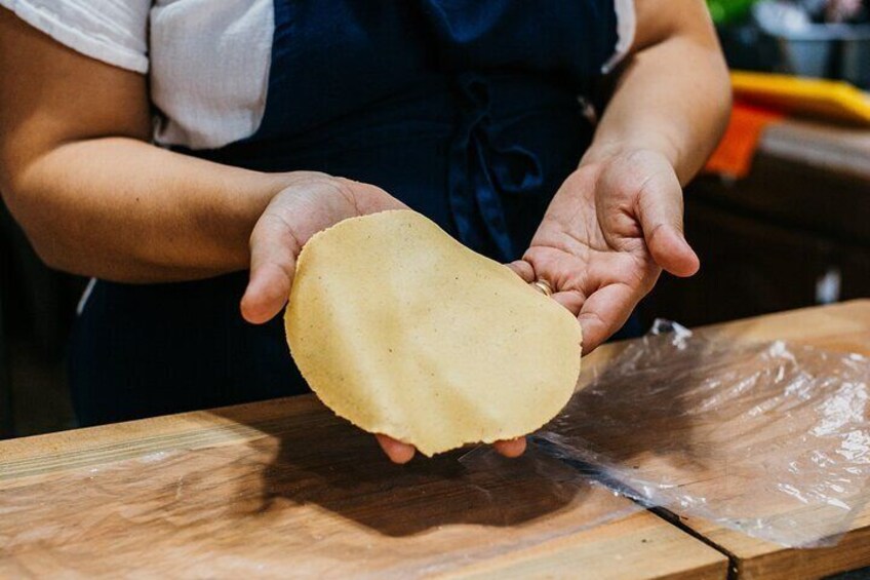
- Under 50 cm from the camera, the handmade corn tortilla @ (x=426, y=336)? Answer yes or no.
- No
- How far off is pixel (x=218, y=336) from whoever took this picture?
- Roughly 105 cm
- What's the camera's distance to pixel (x=670, y=144)?
- Roughly 110 cm
- please estimate depth for pixel (x=187, y=281)
- Roughly 105 cm
- Need depth of pixel (x=192, y=474) from the camera.
- Roughly 89 cm
